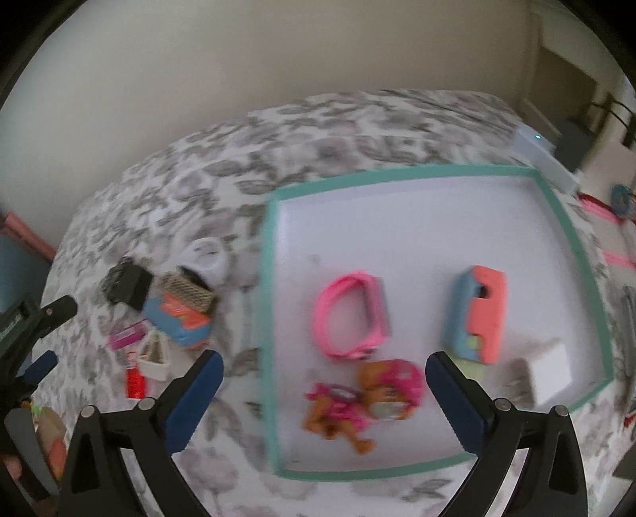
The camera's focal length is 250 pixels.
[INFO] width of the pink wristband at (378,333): 0.051 meters
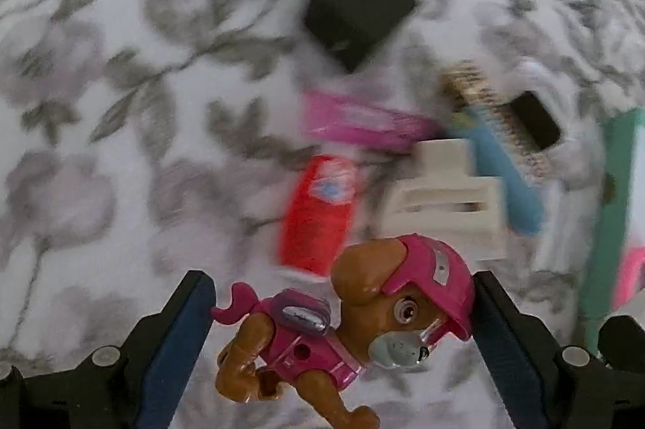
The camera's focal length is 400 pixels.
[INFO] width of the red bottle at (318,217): 0.027 meters
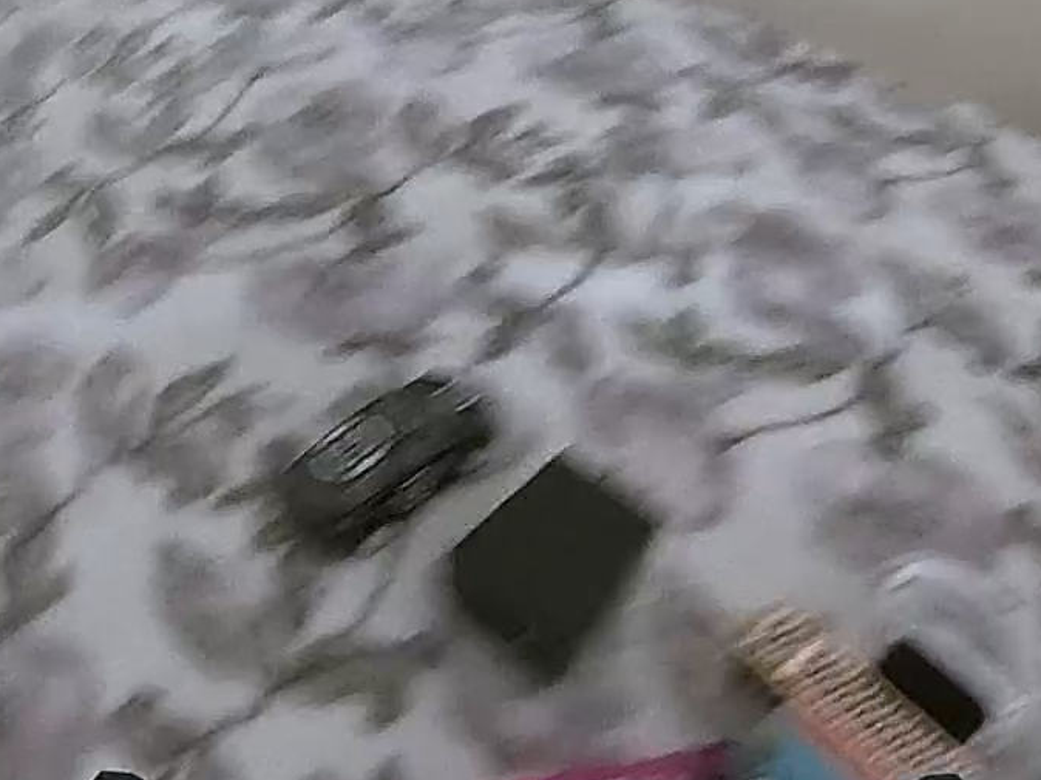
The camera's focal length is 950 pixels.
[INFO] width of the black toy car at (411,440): 0.033 meters
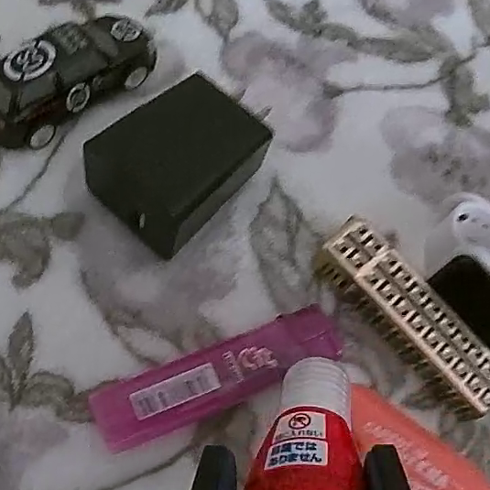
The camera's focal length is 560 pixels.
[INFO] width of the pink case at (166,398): 0.019 meters
